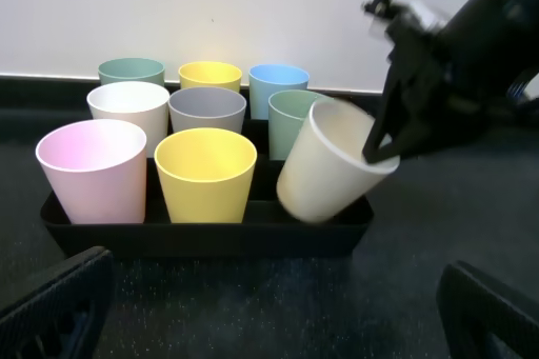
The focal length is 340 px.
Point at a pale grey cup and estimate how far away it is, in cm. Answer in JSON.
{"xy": [206, 106], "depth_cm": 38.7}
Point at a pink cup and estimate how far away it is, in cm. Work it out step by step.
Position in the image: (92, 155)
Endpoints: (91, 120), (91, 223)
Apparent size = 223 - 120 = 103 px
Real size: about 8.5 cm
Depth = focal length * real size / apparent size = 340 * 8.5 / 103 = 28.1 cm
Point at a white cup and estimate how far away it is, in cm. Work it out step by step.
Position in the image: (327, 176)
Endpoints: (302, 127), (356, 199)
Apparent size = sqrt((356 - 302)^2 + (199 - 127)^2) = 90 px
Real size: about 7.1 cm
Depth = focal length * real size / apparent size = 340 * 7.1 / 90 = 26.8 cm
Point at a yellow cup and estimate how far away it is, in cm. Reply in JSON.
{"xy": [206, 155], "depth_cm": 30.4}
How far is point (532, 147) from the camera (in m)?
0.546
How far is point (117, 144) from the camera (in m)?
0.292
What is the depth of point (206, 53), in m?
0.490
